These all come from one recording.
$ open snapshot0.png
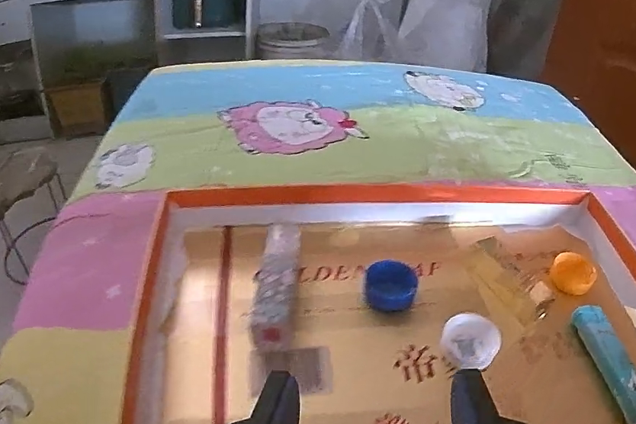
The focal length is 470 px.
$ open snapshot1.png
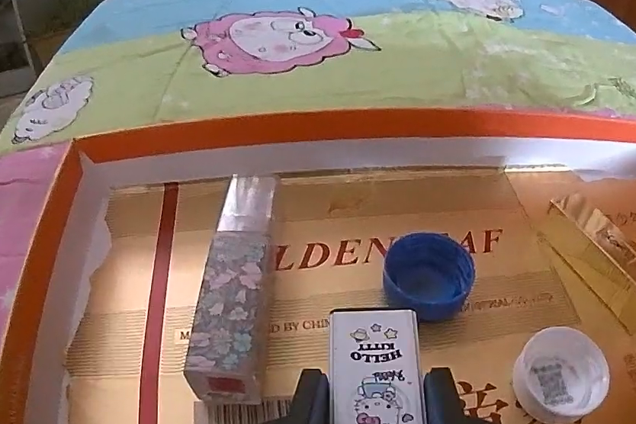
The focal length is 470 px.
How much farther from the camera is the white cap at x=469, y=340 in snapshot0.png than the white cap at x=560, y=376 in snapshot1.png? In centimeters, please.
10.1 centimetres.

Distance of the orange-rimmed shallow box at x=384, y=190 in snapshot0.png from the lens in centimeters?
Around 29.6 centimetres.

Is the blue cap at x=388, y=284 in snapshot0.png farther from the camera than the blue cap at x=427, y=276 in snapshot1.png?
Yes.

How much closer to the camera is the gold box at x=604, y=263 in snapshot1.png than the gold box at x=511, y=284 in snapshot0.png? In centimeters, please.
10.4 centimetres.

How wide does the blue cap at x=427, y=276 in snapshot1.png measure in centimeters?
Around 3.1 centimetres.

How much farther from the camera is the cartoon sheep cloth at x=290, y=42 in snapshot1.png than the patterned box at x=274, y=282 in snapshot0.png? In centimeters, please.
4.3 centimetres.

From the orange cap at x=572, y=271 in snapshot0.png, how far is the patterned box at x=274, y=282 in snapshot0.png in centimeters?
Around 18.7 centimetres.

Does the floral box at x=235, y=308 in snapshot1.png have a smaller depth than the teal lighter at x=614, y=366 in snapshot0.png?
Yes.

